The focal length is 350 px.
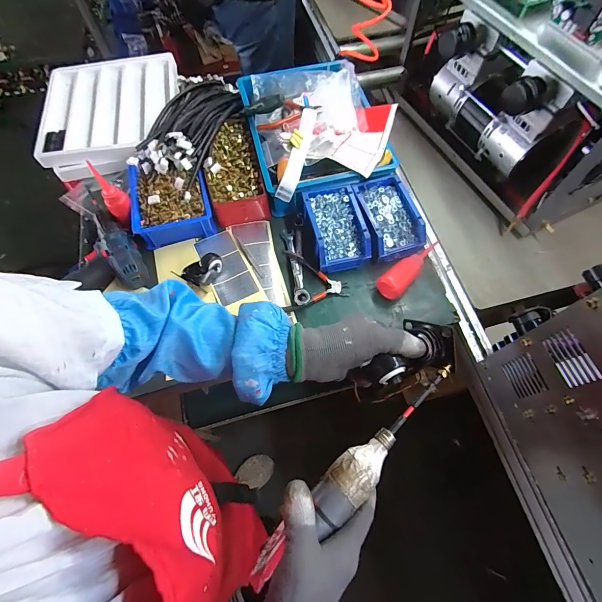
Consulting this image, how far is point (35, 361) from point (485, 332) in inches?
27.06

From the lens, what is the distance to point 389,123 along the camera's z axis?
2.435 feet

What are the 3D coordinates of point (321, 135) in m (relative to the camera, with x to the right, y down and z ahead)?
(0.044, -0.350, 0.725)

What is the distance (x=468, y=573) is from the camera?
3.864ft

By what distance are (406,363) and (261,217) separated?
0.494 metres

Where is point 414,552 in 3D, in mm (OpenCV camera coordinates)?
(423, 930, 1302)

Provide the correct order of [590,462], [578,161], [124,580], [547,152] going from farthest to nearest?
[547,152]
[578,161]
[590,462]
[124,580]

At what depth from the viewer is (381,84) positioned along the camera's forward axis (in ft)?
3.439

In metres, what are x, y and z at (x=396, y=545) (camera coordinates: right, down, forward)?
(0.364, 0.930, 1.343)

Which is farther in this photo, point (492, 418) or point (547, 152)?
point (547, 152)

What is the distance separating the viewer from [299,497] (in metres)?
0.301

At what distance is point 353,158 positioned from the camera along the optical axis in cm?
72.0

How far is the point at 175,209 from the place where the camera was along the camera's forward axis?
27.47 inches

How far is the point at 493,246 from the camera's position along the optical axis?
0.761 m

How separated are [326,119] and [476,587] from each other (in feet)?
4.861

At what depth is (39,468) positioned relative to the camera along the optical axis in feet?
0.631

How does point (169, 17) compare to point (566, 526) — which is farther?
point (169, 17)

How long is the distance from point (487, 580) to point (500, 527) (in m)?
0.164

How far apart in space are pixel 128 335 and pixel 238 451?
1.078m

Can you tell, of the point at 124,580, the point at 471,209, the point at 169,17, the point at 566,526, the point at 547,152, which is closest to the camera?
the point at 124,580

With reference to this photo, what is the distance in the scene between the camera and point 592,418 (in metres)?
0.409

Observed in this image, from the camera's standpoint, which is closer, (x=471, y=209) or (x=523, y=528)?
(x=471, y=209)

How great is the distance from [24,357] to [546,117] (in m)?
0.827
